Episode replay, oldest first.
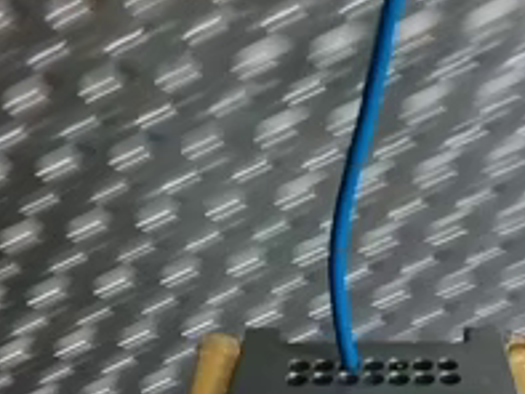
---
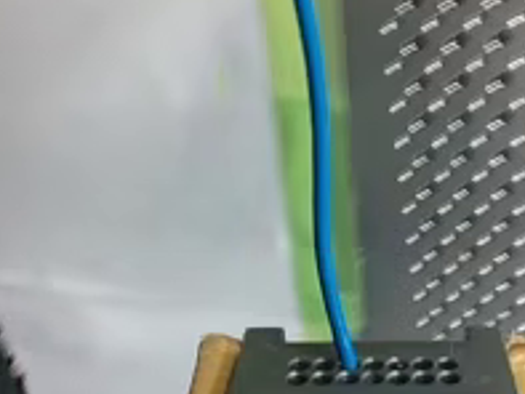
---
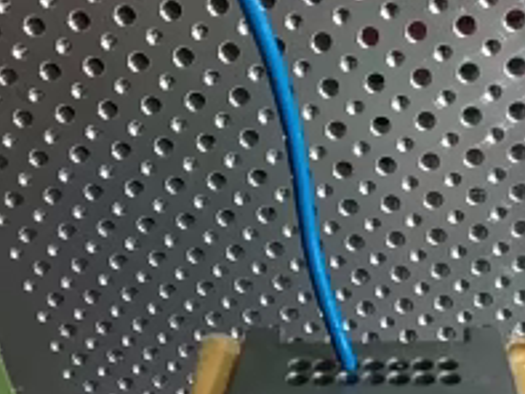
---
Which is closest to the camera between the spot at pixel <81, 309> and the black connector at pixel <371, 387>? the black connector at pixel <371, 387>
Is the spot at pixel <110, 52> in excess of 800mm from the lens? no
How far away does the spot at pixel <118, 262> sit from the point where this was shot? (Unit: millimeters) around 418mm
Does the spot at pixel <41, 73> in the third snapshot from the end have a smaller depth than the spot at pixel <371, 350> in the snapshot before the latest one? no
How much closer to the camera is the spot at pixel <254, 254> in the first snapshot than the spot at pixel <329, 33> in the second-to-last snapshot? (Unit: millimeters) 161mm
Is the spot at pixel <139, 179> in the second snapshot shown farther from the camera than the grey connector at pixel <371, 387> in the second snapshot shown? yes
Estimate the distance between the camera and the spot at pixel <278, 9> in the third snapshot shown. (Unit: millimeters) around 338mm
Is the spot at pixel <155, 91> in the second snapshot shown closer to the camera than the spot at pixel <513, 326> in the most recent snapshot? no
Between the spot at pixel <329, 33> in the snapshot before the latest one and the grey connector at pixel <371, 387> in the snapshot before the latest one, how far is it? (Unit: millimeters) around 308mm
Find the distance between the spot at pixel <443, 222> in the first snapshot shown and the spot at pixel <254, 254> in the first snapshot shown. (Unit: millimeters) around 56mm
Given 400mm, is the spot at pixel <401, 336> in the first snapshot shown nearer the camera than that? yes
